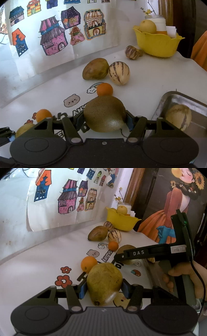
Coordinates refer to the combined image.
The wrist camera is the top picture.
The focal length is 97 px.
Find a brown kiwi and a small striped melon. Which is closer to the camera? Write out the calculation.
Brown kiwi: at (104, 114), depth ≈ 10.9 cm
Small striped melon: at (132, 52), depth ≈ 28.8 cm
Comparison: 10.9 < 28.8
Closer: brown kiwi
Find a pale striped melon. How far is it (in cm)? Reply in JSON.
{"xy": [178, 117], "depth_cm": 10.7}
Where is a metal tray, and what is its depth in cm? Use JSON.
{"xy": [167, 98], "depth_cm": 16.7}
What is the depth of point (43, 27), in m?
0.183
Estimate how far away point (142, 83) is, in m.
0.222
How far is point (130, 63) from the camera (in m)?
0.295
